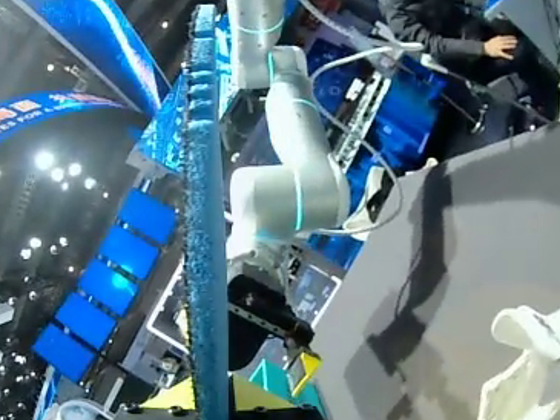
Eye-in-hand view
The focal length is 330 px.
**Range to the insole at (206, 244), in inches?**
It's 2.6 in away.

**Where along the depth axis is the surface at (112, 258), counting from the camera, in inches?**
That's 236.7 in.

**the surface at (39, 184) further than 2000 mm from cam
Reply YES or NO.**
YES

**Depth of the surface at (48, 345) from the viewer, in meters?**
That's 5.320 m.

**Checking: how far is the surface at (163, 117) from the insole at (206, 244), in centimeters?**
I get 258.6 cm.

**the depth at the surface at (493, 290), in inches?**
It's 13.8 in away.

